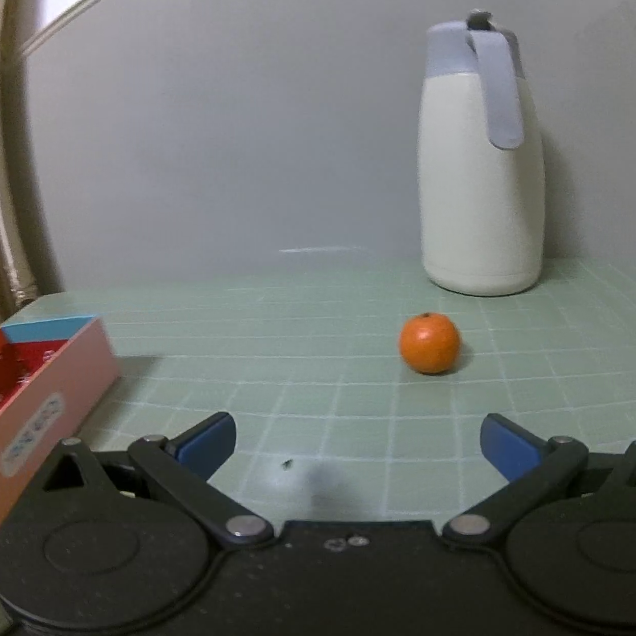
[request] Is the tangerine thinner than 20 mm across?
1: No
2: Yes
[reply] 1
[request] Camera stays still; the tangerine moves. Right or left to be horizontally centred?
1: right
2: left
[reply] 2
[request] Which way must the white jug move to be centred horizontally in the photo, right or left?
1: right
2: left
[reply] 2
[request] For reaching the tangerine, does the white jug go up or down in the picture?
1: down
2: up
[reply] 1
